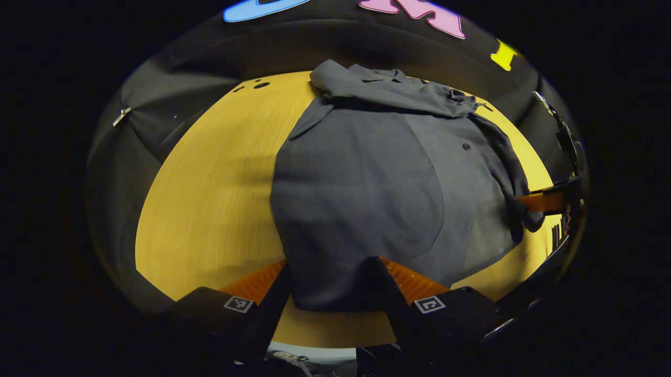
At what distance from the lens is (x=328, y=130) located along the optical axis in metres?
0.23

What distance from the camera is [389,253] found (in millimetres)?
144

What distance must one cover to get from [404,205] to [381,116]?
0.18 meters

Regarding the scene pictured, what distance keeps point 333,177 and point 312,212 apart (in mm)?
51

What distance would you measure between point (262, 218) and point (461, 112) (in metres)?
0.42

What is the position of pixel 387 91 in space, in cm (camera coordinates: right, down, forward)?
(11.1, -24.5, 28.3)

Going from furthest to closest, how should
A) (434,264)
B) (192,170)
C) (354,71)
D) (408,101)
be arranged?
(354,71)
(408,101)
(192,170)
(434,264)

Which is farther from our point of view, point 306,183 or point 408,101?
point 408,101

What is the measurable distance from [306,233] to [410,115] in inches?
10.92

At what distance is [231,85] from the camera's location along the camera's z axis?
0.42 meters

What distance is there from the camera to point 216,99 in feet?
1.40

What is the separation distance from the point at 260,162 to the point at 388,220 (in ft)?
0.59

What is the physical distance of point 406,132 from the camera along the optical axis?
8.94 inches

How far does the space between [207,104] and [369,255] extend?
2.446ft

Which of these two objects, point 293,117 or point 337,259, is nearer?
point 337,259

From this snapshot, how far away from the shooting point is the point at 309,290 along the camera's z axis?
4.86 inches

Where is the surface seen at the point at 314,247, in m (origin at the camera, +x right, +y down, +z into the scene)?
(-0.018, 0.058, 0.147)

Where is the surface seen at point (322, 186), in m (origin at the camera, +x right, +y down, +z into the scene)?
(-0.014, -0.008, 0.183)

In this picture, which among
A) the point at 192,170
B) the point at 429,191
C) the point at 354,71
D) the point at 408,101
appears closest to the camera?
the point at 429,191

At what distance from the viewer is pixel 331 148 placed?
0.21 metres

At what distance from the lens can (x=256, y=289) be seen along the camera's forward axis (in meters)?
0.08

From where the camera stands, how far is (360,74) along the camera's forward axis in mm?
347

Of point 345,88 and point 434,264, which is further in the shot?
point 345,88
